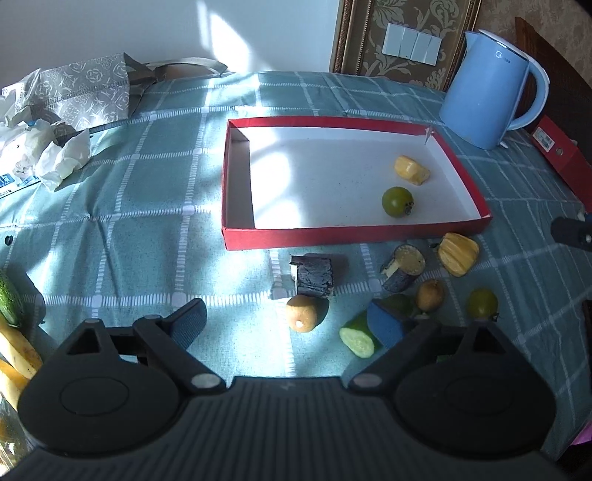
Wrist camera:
Is the separation between the surface at (337, 66) and the camera under 45 cm?
[a] Yes
[b] No
b
Which is closer to the camera if you compare the surface at (382, 147) and the surface at (435, 275)?
[a] the surface at (382, 147)
[b] the surface at (435, 275)
b
What's the distance from my viewpoint to the surface at (181, 172)?
[a] 31.7 cm
[b] 17.3 cm
[c] 5.2 cm
[d] 9.4 cm
a
Under 20 cm from the camera, the surface at (440, 159)?
[a] Yes
[b] No
b
What's the distance from my viewpoint to the surface at (350, 214)?
[a] 29.4 cm
[b] 7.4 cm
[c] 18.5 cm
[d] 11.7 cm
a
Guess how far the surface at (191, 203) is from the lens.
[a] 58.7 cm
[b] 14.1 cm
[c] 28.8 cm
[d] 6.9 cm
c
What's the length of the vector from the surface at (337, 66) to the surface at (382, 147)?
[a] 24.6 cm
[b] 48.4 cm
[c] 34.5 cm
c
